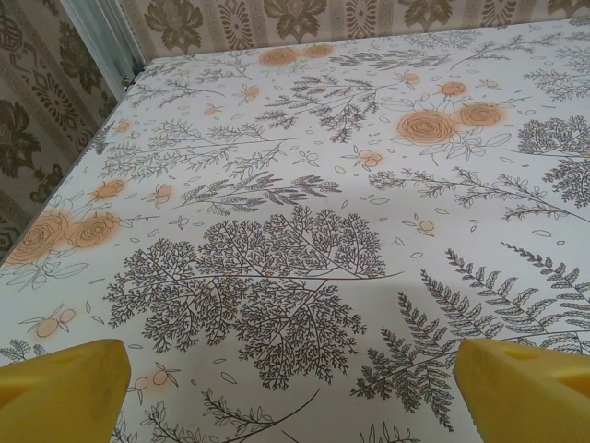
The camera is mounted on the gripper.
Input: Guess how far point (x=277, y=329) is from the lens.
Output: 17.6 centimeters.
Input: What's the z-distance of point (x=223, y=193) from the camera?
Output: 24.5 centimeters.
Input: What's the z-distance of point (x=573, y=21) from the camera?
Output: 33.0 centimeters.
